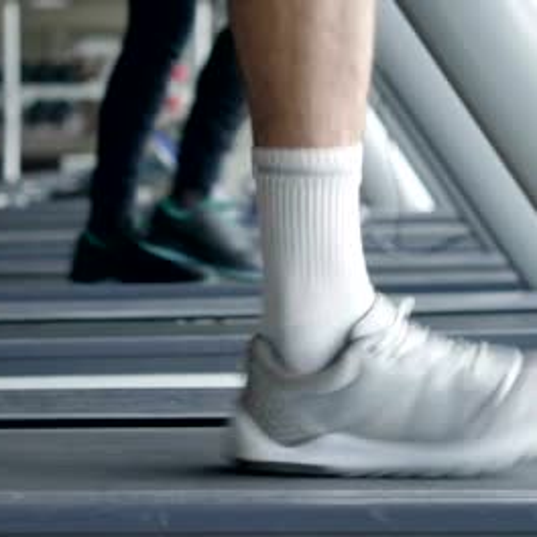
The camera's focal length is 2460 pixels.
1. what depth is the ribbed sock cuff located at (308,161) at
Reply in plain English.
The ribbed sock cuff located at (308,161) appears at a camera distance of 2.15 metres.
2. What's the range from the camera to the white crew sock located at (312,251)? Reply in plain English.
From the lens, the white crew sock located at (312,251) is about 2.15 metres away.
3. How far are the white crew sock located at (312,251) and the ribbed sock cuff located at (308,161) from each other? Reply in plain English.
From the white crew sock located at (312,251) to the ribbed sock cuff located at (308,161) it is 0.08 metres.
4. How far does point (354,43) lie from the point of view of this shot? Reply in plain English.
From the lens, point (354,43) is about 2.14 metres away.
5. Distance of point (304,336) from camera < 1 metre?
No
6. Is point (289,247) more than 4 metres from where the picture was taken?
No
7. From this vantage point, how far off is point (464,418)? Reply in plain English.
The depth of point (464,418) is 2.14 metres.
